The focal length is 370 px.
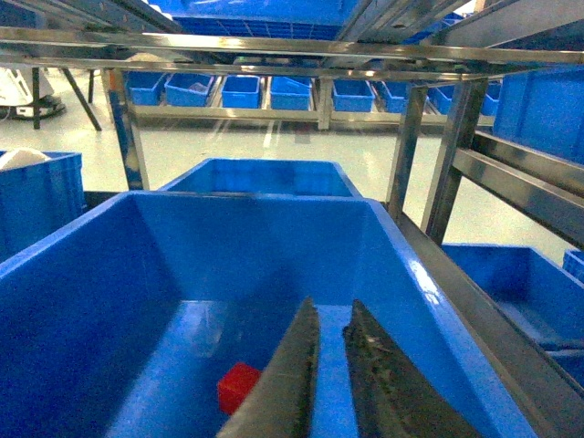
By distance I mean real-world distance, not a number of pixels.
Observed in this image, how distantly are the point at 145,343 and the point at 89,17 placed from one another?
1.194 ft

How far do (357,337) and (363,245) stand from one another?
1.401ft

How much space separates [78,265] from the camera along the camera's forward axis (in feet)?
1.25

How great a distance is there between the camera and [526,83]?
0.77 m

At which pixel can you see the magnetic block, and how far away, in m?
[239,386], 0.359 m

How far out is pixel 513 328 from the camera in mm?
454

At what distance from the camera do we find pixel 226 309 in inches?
21.20

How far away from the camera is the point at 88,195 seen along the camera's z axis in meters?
0.94

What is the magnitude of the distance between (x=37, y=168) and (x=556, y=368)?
0.94 meters

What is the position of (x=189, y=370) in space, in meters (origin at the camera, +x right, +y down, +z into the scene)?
(-0.131, 0.167, 0.427)

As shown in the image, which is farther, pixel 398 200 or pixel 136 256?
pixel 398 200

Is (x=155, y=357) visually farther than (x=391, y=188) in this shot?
No

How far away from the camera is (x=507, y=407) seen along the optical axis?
0.18 metres

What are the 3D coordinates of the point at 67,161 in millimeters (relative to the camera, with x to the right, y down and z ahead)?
(-555, -158, 863)

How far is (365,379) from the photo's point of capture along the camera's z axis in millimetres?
81

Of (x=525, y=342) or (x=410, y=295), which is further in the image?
(x=525, y=342)

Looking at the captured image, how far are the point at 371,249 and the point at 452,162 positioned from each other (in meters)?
0.49

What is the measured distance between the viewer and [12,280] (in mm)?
294
